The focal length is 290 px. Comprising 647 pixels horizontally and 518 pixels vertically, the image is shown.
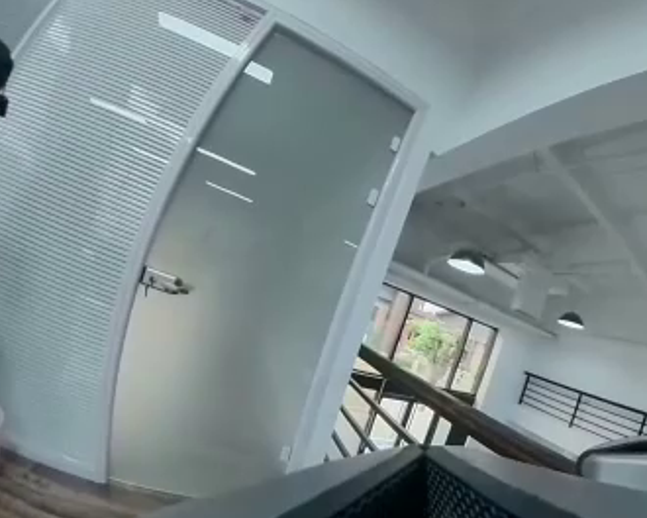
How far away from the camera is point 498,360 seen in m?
4.997

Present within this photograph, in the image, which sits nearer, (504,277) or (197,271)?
(197,271)

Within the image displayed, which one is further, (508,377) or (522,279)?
(508,377)

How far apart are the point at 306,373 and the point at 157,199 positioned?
100.4 centimetres

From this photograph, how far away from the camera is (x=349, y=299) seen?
1419mm

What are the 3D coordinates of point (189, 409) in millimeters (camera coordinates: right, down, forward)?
(-648, 649, 1283)

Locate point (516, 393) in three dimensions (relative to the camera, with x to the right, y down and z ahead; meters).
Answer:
(3.997, 2.878, 4.960)

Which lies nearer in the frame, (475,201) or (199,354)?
(199,354)

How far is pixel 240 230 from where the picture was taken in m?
1.367

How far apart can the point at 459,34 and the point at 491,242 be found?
379.7cm

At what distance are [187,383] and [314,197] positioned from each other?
3.343 feet

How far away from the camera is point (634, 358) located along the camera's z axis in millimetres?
3013

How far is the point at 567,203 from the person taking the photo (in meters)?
2.862

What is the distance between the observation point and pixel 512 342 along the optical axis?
5.056 meters

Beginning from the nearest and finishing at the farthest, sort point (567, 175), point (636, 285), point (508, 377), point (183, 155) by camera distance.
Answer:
point (183, 155) < point (567, 175) < point (636, 285) < point (508, 377)

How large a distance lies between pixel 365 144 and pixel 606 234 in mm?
3791

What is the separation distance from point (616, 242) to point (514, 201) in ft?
4.986

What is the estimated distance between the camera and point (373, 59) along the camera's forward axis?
1.469 meters

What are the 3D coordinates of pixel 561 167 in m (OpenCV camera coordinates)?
(2.267, -1.022, 2.296)

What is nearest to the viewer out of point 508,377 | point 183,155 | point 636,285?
point 183,155

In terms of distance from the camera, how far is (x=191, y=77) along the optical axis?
1.292 meters

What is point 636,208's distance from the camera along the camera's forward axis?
221.1 cm

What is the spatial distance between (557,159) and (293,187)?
2599 mm
